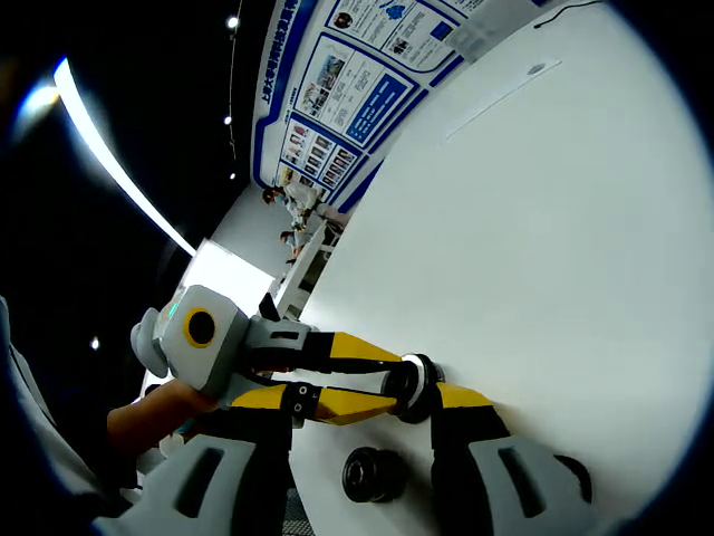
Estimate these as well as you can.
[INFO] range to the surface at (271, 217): 163.3 inches.
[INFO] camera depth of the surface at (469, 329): 5.3 inches.
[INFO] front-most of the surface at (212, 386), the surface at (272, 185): The surface at (212, 386).
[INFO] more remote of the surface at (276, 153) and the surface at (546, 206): The surface at (276, 153).
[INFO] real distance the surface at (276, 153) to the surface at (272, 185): 38.4 inches.
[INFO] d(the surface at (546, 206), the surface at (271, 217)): 179.5 inches.
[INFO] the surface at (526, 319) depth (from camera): 3.9 inches.
